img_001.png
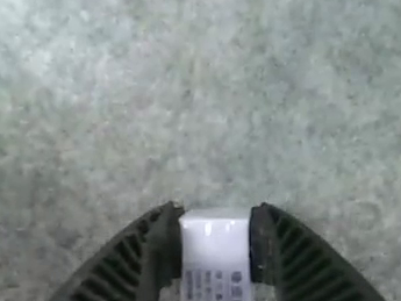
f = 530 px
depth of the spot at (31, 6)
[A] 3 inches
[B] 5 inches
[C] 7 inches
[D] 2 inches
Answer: [B]
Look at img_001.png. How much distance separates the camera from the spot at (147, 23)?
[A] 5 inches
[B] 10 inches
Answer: [A]
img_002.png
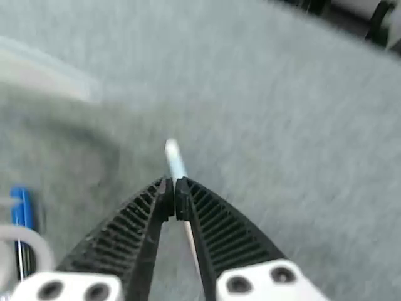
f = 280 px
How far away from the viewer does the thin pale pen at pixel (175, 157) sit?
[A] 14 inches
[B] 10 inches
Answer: [B]
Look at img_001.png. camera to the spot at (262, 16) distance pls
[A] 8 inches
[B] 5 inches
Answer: [B]
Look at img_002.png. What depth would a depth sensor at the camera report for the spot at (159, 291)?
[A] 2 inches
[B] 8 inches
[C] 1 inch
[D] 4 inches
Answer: [B]
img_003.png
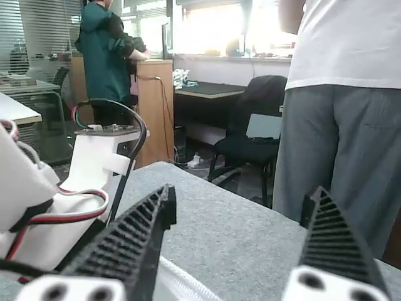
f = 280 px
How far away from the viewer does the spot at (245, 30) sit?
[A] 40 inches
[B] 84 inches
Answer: [B]
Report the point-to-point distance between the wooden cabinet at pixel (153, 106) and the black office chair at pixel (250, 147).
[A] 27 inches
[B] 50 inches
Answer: [A]
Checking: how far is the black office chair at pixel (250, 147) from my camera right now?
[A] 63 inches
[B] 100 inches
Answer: [A]
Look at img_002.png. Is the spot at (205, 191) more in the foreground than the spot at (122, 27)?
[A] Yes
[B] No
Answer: [A]
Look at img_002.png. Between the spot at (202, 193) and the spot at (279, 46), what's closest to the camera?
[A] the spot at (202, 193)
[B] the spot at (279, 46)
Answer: [A]
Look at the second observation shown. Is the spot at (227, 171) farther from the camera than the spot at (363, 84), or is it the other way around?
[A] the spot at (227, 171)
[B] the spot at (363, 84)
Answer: [B]
